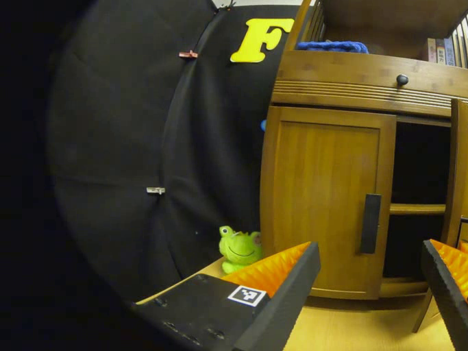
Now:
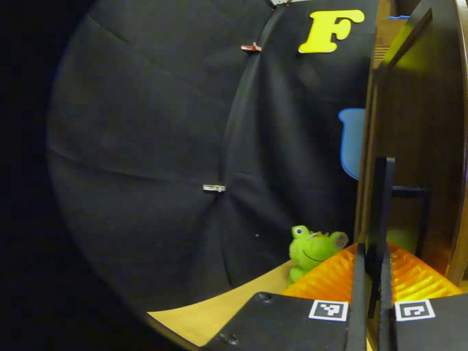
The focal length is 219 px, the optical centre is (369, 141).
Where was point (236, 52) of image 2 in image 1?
[174, 60]
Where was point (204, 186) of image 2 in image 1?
[147, 189]
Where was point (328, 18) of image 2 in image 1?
[262, 27]
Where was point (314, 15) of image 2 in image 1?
[249, 22]
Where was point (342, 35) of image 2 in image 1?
[271, 45]
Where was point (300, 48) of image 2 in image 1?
[232, 57]
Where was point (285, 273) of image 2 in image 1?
[218, 266]
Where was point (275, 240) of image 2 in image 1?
[211, 237]
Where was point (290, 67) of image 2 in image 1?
[222, 74]
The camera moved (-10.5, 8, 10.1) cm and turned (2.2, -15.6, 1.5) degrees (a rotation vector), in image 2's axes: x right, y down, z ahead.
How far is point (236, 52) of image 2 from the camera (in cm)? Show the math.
In image 1: (174, 60)
Lens distortion: too large to triangulate
Estimated depth ≈ 81.5 cm
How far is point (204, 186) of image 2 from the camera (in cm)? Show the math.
In image 1: (147, 189)
Lens distortion: too large to triangulate
Estimated depth ≈ 66.8 cm
